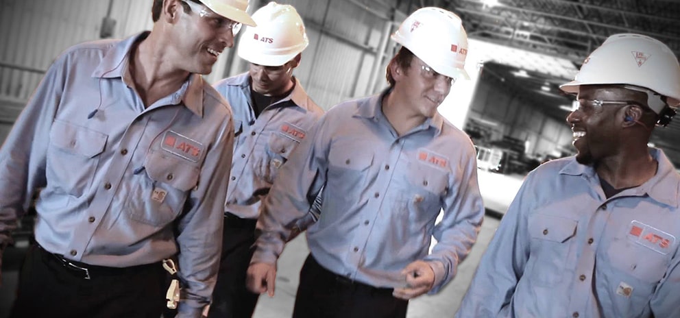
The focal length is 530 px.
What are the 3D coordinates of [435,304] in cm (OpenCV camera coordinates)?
(101, 155, 564)

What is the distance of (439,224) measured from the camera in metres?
2.50

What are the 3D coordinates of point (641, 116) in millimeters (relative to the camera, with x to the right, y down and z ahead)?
(1082, -151, 1902)

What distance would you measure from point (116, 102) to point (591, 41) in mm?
16240

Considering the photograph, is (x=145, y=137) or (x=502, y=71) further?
(x=502, y=71)

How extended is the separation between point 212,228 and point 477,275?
1123 mm

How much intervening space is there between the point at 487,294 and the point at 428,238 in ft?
1.21

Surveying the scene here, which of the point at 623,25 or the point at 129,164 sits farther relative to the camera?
the point at 623,25

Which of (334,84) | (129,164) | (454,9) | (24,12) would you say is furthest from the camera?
(454,9)

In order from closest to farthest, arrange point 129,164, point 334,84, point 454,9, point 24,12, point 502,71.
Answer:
point 129,164 → point 24,12 → point 334,84 → point 454,9 → point 502,71

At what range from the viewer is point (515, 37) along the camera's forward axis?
16.7 meters

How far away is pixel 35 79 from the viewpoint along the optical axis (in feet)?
21.7

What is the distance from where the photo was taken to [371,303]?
7.70 ft

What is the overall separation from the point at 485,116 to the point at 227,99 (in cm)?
2363

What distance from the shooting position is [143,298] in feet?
6.66

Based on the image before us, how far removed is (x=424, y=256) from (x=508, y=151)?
1980 cm

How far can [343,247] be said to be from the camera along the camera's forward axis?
2.37 metres

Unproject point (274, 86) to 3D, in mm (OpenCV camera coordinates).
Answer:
(-397, -442, 3219)

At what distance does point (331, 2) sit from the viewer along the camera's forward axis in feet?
38.4

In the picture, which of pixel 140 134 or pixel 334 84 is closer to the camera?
pixel 140 134

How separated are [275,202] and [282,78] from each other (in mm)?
1004

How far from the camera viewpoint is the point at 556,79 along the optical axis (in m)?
20.0

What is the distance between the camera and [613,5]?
13633 millimetres
